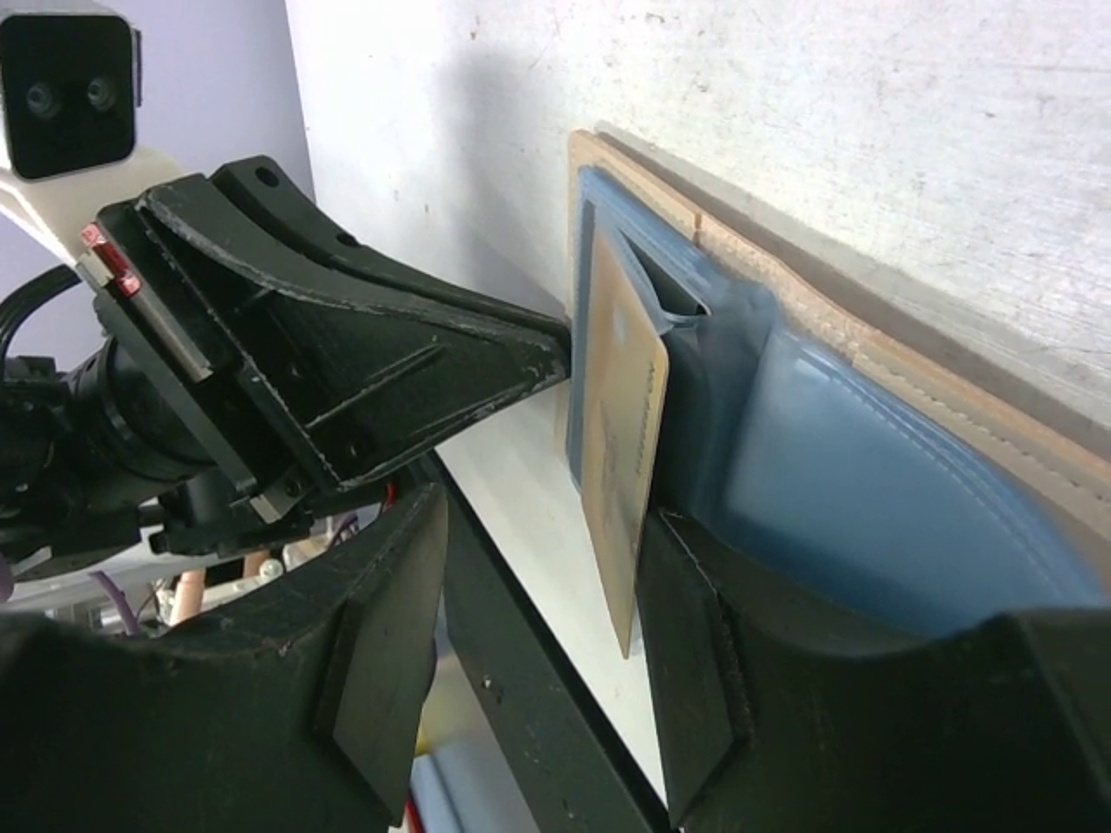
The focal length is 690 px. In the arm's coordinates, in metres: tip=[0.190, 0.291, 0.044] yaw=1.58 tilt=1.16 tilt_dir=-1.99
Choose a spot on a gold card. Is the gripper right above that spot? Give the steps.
Gold card: pixel (627, 354)
Going straight down, the gripper lands at: (613, 480)
Gap right in the picture ≈ 0.002 m
Gap up in the picture ≈ 0.032 m
Picture right, in the arm's axes = (cos(yaw), sin(yaw)) = (cos(1.58), sin(1.58)) = (-0.009, 1.000)
Picture up, in the arm's axes = (-sin(yaw), cos(yaw)) = (-1.000, -0.009)
Move = gap right × picture right + gap up × picture up = 0.002 × (-0.009, 1.000) + 0.032 × (-1.000, -0.009) = (-0.032, 0.002) m
Goal = tip + move = (0.190, 0.291) + (-0.032, 0.002) = (0.158, 0.293) m
Distance to move = √((-0.032)² + 0.002²) = 0.032 m
Lined up (within 0.02 m)? 0.032 ≥ 0.02, so no
